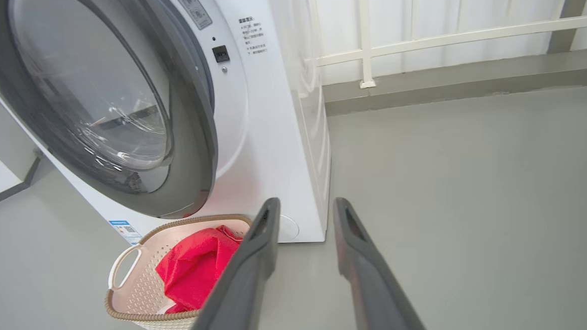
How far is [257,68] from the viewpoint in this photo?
1.249ft

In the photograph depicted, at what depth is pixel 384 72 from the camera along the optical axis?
1.363 m

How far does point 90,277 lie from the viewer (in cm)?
71.6

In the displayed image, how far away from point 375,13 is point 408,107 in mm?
448

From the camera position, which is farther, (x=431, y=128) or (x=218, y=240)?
(x=431, y=128)

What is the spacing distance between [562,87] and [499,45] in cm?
34.6

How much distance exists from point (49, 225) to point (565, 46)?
7.935 feet

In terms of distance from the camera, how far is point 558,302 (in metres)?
0.393

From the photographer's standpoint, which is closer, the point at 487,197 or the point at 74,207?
the point at 487,197

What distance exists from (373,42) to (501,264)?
1085 millimetres

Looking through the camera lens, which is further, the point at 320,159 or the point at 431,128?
the point at 431,128

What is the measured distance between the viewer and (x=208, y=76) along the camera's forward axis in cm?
41.9

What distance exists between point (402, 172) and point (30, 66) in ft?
2.981

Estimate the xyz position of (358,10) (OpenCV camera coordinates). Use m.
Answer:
(0.293, -0.698, 1.163)

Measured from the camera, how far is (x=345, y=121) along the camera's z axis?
46.55 inches

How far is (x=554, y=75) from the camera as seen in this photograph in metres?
0.988

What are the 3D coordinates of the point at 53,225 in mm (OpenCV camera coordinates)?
(-1016, 255, 1012)

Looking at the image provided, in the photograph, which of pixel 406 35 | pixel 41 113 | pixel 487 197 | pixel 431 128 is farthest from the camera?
pixel 406 35

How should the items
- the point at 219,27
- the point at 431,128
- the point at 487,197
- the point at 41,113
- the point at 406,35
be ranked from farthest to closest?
the point at 406,35 > the point at 431,128 > the point at 487,197 > the point at 41,113 > the point at 219,27

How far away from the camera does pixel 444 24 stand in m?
1.127

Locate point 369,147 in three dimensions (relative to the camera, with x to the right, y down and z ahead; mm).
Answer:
(287, -64, 949)

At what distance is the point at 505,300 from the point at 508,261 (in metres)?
0.093

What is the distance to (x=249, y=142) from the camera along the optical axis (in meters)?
0.460
